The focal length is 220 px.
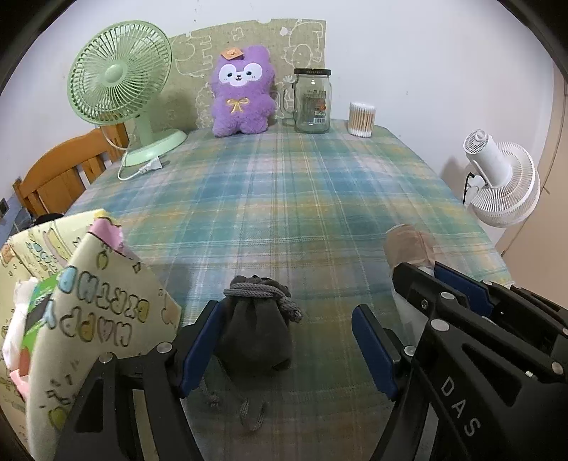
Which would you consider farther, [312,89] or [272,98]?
[272,98]

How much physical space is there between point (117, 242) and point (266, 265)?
11.6 cm

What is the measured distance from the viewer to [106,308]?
67 millimetres

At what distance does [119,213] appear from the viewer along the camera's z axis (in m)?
0.240

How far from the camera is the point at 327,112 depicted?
373mm

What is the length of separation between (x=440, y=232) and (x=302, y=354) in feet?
0.642

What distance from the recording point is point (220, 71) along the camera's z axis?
33.1cm

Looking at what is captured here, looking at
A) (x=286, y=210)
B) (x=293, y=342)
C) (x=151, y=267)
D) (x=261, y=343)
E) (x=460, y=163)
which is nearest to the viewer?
(x=261, y=343)

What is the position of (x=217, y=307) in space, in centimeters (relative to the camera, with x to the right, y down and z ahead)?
(-3.5, 3.0, 10.5)

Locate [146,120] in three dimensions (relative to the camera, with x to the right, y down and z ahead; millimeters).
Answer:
(-315, -286, 353)

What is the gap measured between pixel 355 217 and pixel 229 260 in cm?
13.0

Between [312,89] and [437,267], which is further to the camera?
[312,89]

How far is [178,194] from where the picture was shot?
0.258 metres

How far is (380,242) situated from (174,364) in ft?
0.608

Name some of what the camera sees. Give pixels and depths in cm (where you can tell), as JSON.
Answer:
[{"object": "green fan", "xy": [121, 89]}, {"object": "wooden chair", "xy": [60, 170]}, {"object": "purple plush toy", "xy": [241, 92], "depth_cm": 34.4}, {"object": "white fan", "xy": [504, 184]}, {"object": "plaid tablecloth", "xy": [302, 199], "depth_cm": 23.7}, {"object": "glass jar", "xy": [312, 101]}]

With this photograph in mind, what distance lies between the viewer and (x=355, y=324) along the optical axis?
0.102m

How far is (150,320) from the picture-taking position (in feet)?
0.326

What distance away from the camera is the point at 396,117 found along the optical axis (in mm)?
457
